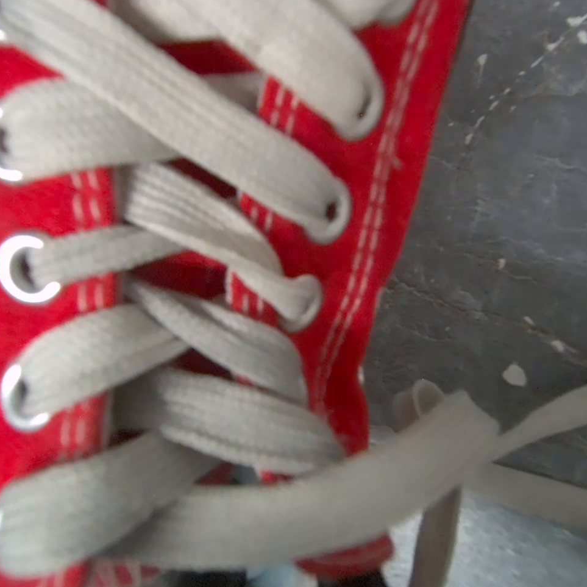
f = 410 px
Determine whether the shoe @ (195, 59) is within 7 cm of the end-effector fingertips. Reply YES or NO. -> NO.
